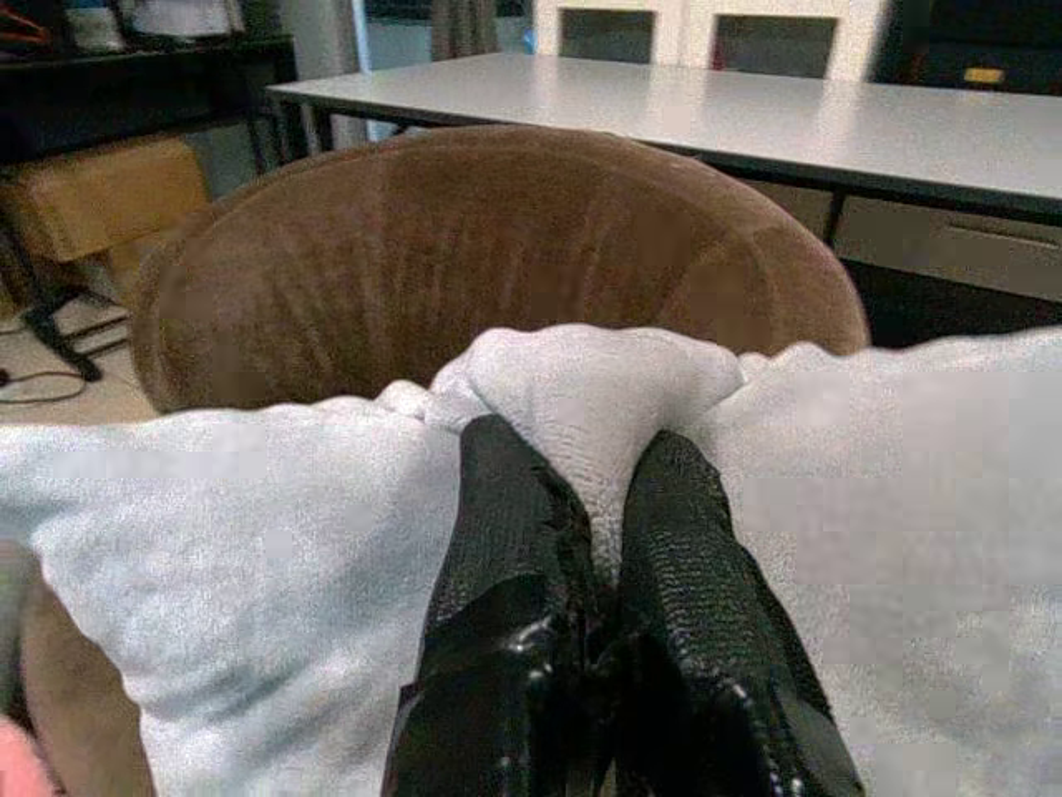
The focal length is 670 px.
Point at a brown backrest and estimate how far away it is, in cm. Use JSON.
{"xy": [349, 273], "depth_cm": 83.8}
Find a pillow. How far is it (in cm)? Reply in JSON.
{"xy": [249, 557], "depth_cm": 10.1}
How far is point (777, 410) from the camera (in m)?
0.110
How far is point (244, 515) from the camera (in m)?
0.103
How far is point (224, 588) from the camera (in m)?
0.100
